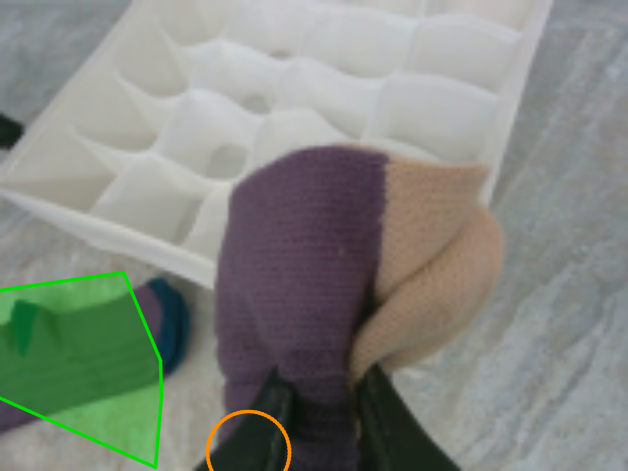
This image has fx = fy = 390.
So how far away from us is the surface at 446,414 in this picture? 263 mm from the camera.
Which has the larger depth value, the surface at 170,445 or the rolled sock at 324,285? The surface at 170,445 is further.
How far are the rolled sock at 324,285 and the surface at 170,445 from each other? Around 274 mm, point to point.
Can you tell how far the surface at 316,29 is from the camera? I'd estimate 332 mm.
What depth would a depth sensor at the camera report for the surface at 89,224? 236 mm from the camera.
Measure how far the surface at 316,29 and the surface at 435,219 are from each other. Roughly 310 mm in a straight line.
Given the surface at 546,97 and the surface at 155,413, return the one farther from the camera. The surface at 546,97 is the farther one.
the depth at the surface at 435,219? 77 mm from the camera.
